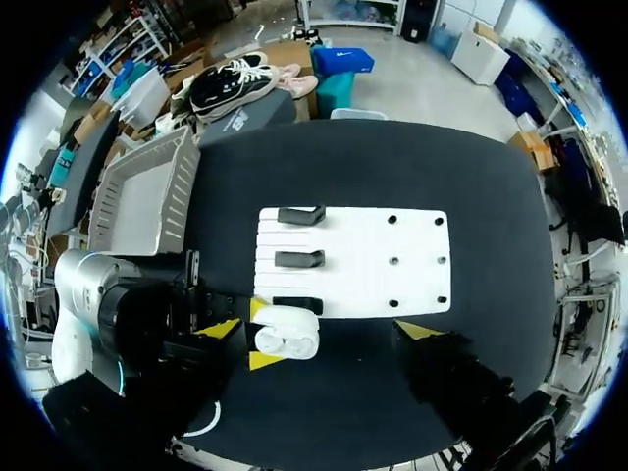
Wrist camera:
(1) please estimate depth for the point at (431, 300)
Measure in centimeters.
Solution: Approximately 26.9 cm.
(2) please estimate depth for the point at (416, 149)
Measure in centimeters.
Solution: Approximately 32.0 cm.
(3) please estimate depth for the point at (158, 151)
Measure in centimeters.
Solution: Approximately 32.1 cm.
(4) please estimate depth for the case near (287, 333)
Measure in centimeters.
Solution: Approximately 14.4 cm.
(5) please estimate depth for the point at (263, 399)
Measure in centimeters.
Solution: Approximately 26.6 cm.
